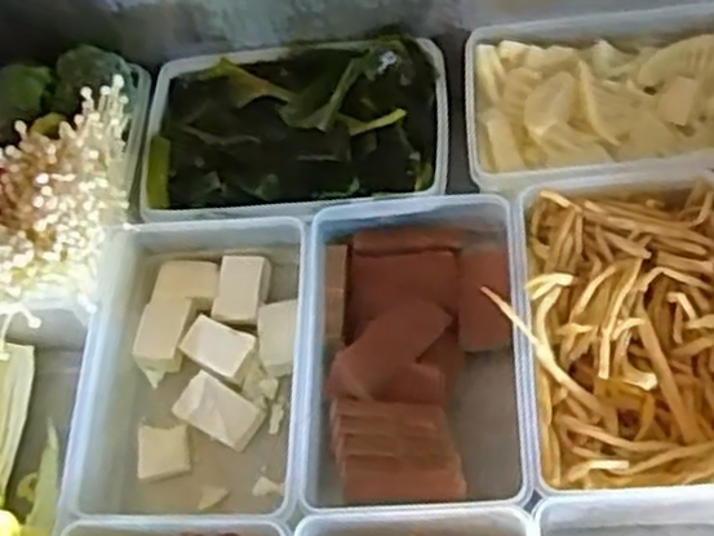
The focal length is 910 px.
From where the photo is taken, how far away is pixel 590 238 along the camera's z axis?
20.91 inches

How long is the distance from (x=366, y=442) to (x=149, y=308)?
172 mm

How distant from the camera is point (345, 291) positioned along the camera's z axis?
0.567 metres

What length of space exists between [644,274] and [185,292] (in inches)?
11.16

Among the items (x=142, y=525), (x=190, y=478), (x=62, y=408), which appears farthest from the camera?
(x=62, y=408)

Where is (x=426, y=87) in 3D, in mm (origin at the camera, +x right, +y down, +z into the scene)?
(46, -120, 607)

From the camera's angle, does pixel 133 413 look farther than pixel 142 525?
Yes

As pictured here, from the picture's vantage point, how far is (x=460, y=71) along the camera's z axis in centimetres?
60.3

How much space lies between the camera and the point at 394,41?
601mm

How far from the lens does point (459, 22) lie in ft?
1.994

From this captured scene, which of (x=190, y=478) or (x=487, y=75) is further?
(x=487, y=75)

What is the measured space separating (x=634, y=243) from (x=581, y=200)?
0.043 meters

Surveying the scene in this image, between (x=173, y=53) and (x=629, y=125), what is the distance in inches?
12.36

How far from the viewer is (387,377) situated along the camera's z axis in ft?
1.728

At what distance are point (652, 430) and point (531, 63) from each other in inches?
10.15

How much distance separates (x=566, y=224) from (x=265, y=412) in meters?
0.214

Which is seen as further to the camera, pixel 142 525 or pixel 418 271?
pixel 418 271

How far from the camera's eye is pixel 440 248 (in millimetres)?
570

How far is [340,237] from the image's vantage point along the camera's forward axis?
22.61 inches

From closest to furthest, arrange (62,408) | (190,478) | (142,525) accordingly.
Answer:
1. (142,525)
2. (190,478)
3. (62,408)

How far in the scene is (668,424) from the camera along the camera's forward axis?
1.590 feet

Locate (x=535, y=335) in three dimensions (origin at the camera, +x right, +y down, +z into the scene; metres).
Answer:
(0.098, 0.037, 0.500)

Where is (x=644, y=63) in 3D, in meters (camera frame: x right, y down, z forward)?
(0.192, -0.136, 0.605)
